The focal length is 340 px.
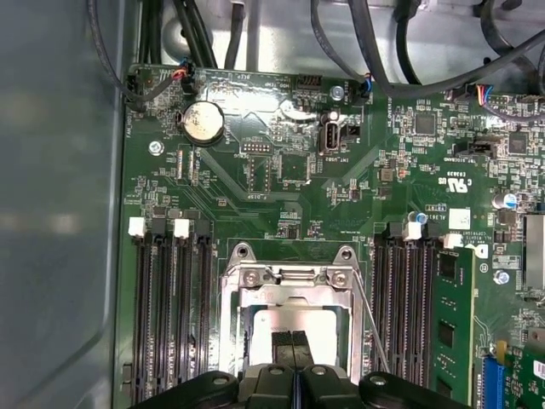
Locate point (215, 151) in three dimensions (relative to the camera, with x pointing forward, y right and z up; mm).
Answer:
(177, -29, 30)

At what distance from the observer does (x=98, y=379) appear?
0.511ft

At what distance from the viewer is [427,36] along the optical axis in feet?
0.670

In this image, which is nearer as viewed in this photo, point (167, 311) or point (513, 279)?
point (167, 311)

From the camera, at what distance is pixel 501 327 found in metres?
0.192

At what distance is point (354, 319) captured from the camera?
0.180 meters

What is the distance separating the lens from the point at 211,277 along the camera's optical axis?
0.570 ft

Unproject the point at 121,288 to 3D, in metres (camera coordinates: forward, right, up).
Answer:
(0.169, -0.075, -0.040)

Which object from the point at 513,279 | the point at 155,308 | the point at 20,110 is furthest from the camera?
the point at 513,279

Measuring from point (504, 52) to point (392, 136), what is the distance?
0.248 ft

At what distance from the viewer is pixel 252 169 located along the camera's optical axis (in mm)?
179

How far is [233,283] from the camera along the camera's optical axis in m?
0.173

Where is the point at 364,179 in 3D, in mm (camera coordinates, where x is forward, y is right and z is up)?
(185, 51, 16)

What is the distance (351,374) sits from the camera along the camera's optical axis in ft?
0.591

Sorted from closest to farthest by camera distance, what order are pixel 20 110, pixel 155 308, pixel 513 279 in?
pixel 20 110
pixel 155 308
pixel 513 279

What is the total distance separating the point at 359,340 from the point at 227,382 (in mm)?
101

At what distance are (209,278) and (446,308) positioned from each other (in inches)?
4.82

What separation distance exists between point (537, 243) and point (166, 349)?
0.686 ft

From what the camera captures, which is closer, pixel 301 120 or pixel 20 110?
pixel 20 110

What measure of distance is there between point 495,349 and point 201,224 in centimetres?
17.8

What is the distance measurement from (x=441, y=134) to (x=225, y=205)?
5.04 inches

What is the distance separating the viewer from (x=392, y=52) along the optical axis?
0.659 feet

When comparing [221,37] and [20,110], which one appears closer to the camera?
[20,110]
